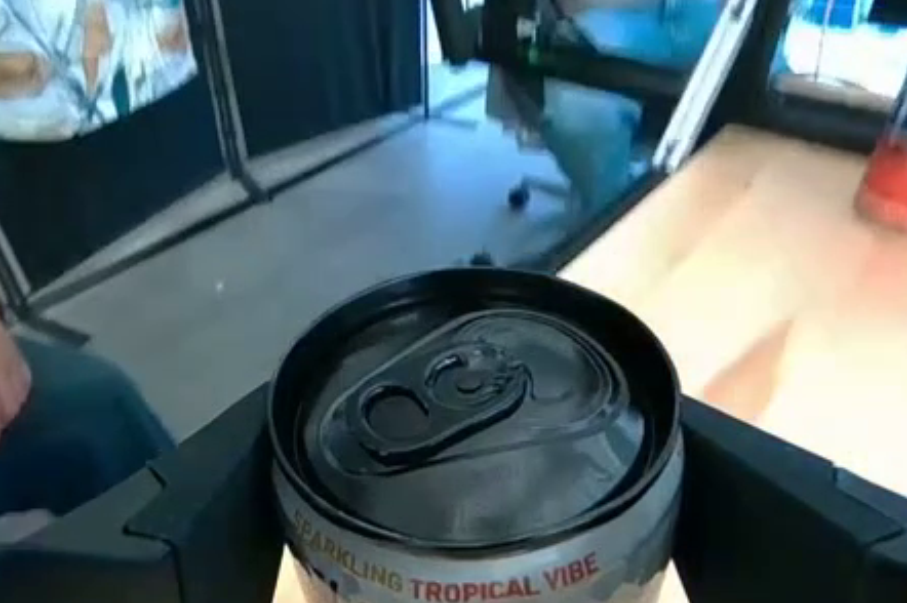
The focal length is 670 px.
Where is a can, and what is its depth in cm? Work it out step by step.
Pixel: (475, 405)
Edge pixels: (275, 466), (682, 466)
Span in the image = 682 - 275 = 407 px
True span ≈ 4.9 cm
Distance = focal length · true span / span in the image = 670 · 4.9 / 407 = 8.1 cm
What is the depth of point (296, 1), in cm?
215.1
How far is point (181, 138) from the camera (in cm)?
201.3
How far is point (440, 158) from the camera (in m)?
2.43
